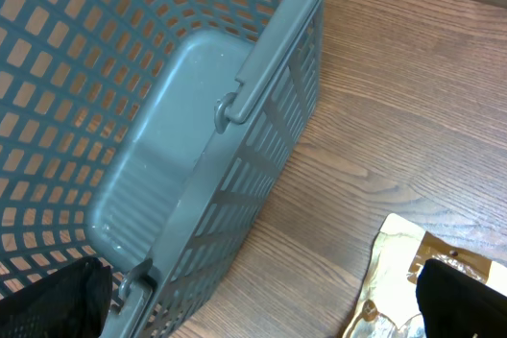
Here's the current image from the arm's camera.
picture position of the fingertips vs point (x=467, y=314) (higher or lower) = higher
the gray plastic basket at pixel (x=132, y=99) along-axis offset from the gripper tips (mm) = 363
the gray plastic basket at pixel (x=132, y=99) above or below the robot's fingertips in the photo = above
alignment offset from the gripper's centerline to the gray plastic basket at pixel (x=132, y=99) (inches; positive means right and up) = -6.9, -1.4
